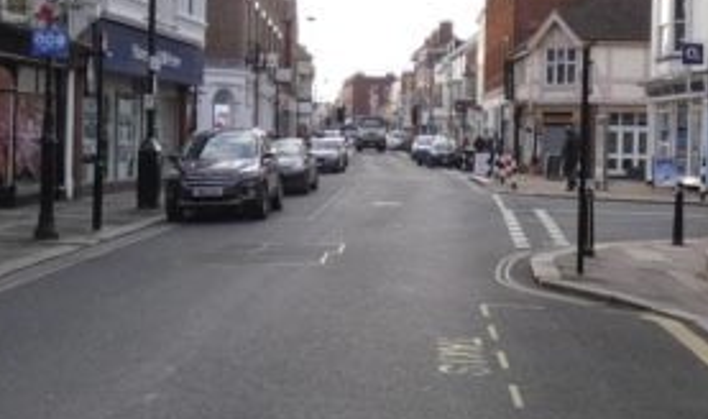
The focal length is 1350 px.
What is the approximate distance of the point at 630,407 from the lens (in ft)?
30.1

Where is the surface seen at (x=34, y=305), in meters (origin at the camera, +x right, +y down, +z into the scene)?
(-3.25, 0.97, 13.88)

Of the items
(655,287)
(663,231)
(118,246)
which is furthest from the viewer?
(663,231)

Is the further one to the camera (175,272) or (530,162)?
(530,162)

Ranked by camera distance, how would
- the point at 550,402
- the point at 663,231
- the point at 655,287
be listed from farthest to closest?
the point at 663,231, the point at 655,287, the point at 550,402

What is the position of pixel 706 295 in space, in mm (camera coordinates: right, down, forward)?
(4077, 980, 15823)

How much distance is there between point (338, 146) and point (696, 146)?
1656cm

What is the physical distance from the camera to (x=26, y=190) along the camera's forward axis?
2883cm

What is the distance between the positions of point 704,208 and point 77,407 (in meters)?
30.7

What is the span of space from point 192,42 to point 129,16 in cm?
869

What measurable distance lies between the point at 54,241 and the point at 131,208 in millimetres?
8237

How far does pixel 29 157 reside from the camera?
28803mm

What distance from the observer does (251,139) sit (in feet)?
92.2

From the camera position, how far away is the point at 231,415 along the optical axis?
855 centimetres

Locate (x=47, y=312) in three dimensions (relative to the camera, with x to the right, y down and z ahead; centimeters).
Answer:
(-298, 100, 1327)

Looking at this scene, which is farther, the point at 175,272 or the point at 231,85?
the point at 231,85

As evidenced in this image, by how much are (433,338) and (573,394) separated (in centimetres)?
260

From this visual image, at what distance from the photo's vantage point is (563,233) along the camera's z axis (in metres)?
25.6

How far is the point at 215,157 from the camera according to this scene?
27.2 meters

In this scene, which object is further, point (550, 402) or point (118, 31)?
point (118, 31)

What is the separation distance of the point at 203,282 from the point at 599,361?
613 centimetres

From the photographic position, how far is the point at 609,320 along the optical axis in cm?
1375

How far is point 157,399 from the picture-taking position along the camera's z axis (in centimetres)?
900
